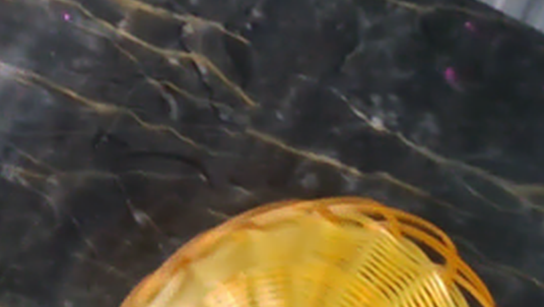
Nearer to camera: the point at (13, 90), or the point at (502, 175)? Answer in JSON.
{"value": "point at (13, 90)"}
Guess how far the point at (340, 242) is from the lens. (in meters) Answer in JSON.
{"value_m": 0.413}
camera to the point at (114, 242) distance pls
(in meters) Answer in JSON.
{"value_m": 0.401}
